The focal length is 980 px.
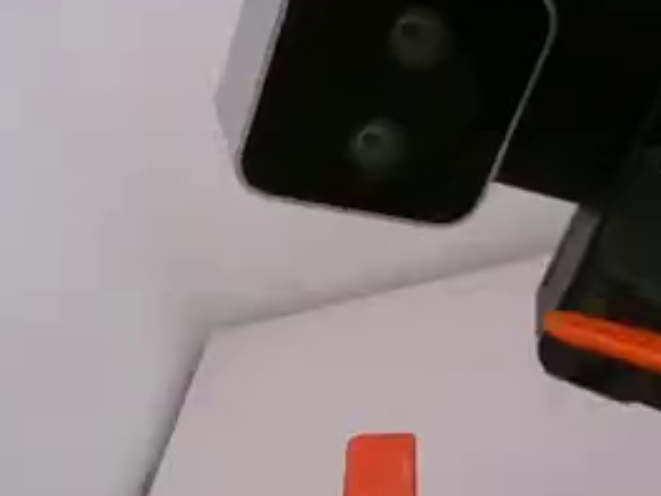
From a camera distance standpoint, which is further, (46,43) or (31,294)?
(46,43)

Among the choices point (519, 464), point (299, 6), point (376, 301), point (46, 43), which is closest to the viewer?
point (299, 6)

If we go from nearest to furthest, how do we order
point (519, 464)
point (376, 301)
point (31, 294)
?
point (519, 464) < point (31, 294) < point (376, 301)

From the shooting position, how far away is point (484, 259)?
0.977m

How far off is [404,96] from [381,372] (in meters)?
0.728

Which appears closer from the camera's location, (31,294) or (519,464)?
(519,464)

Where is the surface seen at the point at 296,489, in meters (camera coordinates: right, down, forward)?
(-0.024, 0.183, 0.751)

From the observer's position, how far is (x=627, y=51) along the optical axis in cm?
15.9

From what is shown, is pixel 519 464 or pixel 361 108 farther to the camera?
pixel 519 464

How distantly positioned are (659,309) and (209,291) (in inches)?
34.50

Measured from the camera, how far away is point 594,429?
27.34 inches

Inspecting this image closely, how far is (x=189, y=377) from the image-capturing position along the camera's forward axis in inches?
38.18

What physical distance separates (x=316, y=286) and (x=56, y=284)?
30.0 cm

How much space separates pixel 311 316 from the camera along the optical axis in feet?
3.294

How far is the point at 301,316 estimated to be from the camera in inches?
39.77

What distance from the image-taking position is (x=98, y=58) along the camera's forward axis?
90.8cm

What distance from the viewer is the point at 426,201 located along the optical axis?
0.155 m

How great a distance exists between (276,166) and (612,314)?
59 millimetres

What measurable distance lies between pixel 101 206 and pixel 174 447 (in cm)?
22.1

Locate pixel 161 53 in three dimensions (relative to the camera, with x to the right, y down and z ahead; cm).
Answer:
(-15.3, -17.8, 90.3)

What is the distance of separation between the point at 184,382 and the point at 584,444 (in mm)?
417

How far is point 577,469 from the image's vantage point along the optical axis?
26.03 inches

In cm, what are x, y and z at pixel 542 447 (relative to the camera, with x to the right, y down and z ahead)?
(15.2, 14.3, 69.7)
